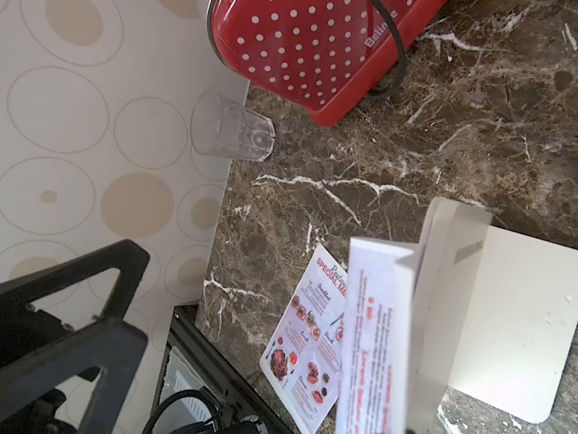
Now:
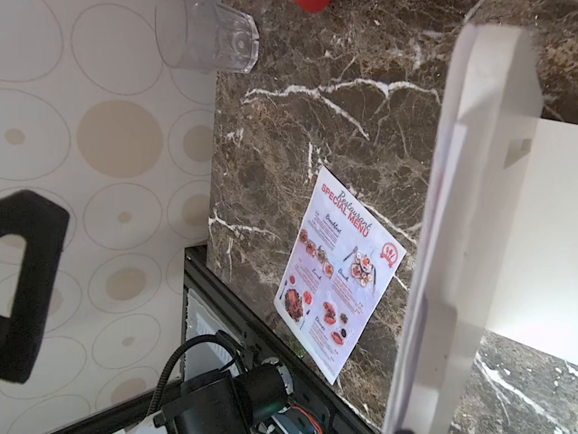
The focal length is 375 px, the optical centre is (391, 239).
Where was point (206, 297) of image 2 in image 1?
[189, 355]
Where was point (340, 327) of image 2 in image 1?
[322, 386]
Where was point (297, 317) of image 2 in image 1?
[281, 376]
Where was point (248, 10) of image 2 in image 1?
[268, 114]
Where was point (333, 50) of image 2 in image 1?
[337, 154]
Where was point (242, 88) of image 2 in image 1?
[254, 173]
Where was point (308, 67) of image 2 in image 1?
[315, 164]
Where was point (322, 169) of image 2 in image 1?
[319, 246]
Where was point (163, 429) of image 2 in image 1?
out of view
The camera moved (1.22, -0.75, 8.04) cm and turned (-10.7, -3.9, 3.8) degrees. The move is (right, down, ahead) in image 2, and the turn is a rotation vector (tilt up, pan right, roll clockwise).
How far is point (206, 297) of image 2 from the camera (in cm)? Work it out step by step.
Match in image 1: (189, 355)
Lens distortion: small, but non-square pixels can throw off triangulation
Estimated depth ≈ 64.5 cm
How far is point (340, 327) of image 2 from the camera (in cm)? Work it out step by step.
Match in image 1: (322, 386)
Lens distortion: small, but non-square pixels can throw off triangulation
Estimated depth ≈ 43.7 cm
